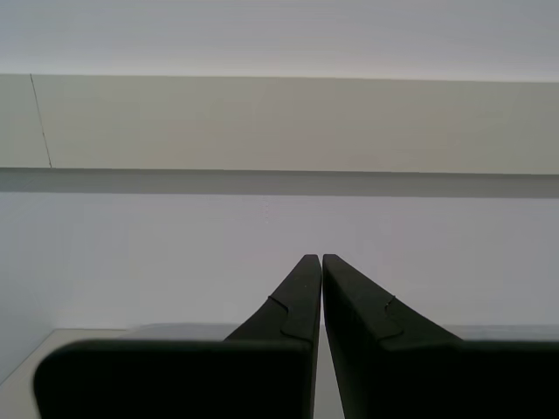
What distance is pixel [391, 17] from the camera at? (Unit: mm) 431mm
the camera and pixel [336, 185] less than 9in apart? No
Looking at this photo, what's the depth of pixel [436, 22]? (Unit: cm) 43.3cm
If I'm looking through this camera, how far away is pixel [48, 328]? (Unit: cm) 61.1cm
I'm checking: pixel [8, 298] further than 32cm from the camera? Yes
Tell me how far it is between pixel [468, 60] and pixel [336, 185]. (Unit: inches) 9.5in
